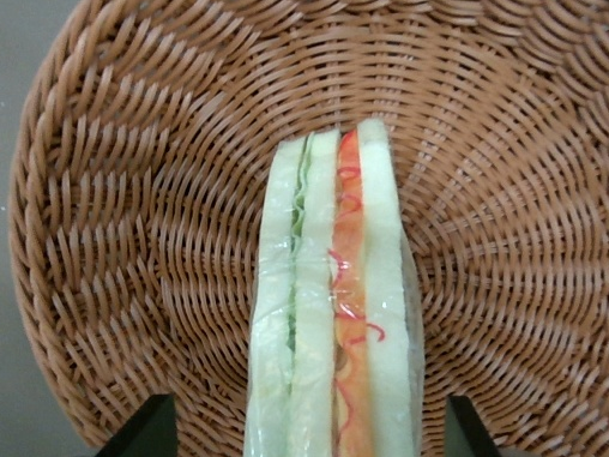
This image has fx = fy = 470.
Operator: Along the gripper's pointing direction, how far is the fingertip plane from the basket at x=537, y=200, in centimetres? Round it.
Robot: approximately 5cm
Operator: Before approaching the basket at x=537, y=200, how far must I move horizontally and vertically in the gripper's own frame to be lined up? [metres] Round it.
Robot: 0.09m to the right, then 0.07m up
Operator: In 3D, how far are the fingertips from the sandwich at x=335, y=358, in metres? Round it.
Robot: approximately 0.04m
